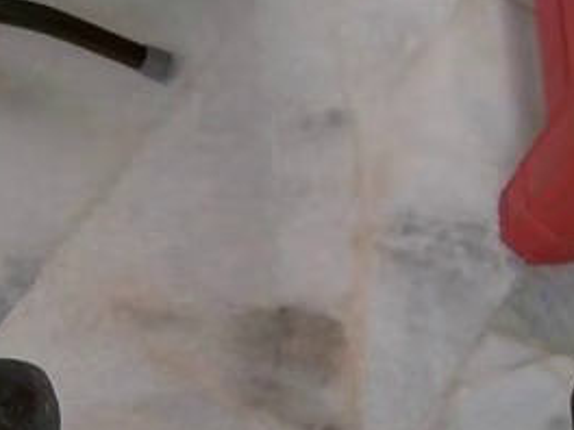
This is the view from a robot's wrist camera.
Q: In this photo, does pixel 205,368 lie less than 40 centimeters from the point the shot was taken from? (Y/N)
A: N
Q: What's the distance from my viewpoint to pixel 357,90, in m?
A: 0.772 meters
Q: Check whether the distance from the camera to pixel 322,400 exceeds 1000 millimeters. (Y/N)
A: N
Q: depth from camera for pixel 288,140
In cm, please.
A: 75.4 centimeters
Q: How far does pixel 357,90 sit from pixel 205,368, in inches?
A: 10.7 inches
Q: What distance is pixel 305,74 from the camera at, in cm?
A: 77.6 centimeters
